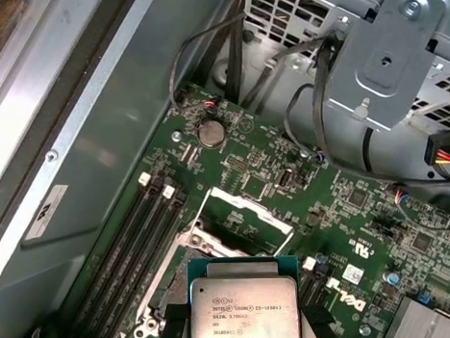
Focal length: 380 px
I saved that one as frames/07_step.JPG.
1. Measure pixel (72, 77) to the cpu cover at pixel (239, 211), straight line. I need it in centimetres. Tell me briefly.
Estimated: 17.7cm.
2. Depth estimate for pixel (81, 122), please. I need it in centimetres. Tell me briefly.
About 15.1cm.
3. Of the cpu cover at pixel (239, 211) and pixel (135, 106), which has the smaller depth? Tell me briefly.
The nearer one is pixel (135, 106).
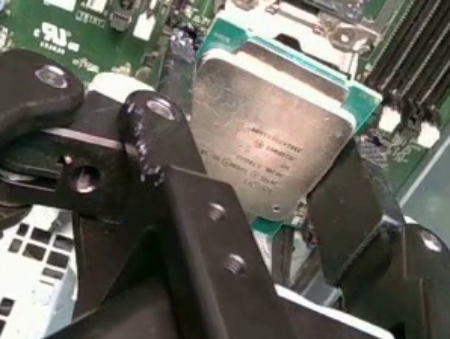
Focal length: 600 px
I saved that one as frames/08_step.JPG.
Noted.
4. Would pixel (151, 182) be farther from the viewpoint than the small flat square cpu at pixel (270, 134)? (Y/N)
N.
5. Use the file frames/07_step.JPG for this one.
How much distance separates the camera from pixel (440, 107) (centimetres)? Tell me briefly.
Close to 27.9cm.
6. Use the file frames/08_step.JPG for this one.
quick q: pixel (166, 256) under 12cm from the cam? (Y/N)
Y.
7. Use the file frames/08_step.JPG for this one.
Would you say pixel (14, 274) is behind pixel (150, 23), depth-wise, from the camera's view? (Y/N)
Y.
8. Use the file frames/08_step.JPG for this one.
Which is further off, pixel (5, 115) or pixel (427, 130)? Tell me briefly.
Pixel (427, 130) sits farther back.
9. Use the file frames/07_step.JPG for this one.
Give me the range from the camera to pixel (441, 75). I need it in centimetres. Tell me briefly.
I'd estimate 23.7cm.
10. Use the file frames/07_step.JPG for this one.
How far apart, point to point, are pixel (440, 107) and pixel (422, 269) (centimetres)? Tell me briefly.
Just about 12.2cm.
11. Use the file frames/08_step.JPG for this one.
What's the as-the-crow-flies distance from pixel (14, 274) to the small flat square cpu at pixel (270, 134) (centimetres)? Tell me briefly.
Around 20.3cm.
